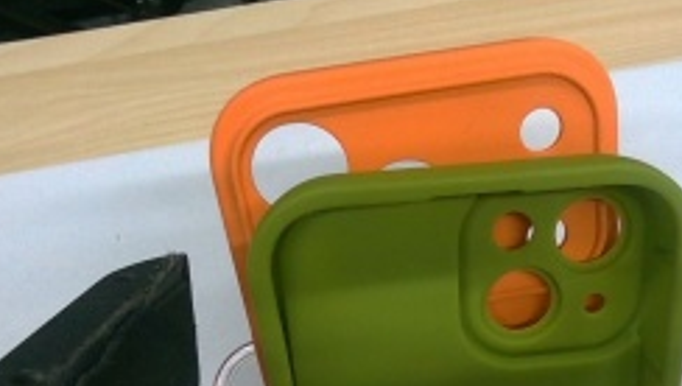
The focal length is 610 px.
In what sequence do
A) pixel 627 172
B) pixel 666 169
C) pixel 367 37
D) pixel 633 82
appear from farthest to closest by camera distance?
pixel 367 37
pixel 633 82
pixel 666 169
pixel 627 172

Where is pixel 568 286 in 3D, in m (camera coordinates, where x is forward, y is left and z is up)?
(0.105, -0.041, -0.017)

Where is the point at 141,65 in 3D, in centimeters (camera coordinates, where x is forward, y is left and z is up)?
(32.1, 9.9, 6.3)

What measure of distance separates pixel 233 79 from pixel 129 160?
0.071 meters

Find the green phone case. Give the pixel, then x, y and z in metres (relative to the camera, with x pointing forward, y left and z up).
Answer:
(465, 384), at (0.111, -0.024, -0.036)

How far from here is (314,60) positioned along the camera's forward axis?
0.310 metres

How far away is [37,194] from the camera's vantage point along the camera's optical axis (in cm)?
26.1

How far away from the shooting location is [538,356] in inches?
4.30

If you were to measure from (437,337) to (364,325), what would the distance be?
14 mm

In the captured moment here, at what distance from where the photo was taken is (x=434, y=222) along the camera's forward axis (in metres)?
0.102

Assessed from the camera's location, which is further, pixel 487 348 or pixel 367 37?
pixel 367 37

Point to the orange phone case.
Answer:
(412, 121)

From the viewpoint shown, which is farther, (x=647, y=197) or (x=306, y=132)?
(x=306, y=132)

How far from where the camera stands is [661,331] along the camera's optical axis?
101 mm

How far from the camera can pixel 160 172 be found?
0.261 meters

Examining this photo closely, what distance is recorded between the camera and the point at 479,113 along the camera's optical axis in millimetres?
106

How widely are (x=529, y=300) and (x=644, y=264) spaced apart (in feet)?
0.070

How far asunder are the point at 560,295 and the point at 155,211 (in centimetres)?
18.5

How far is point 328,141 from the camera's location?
0.846 ft
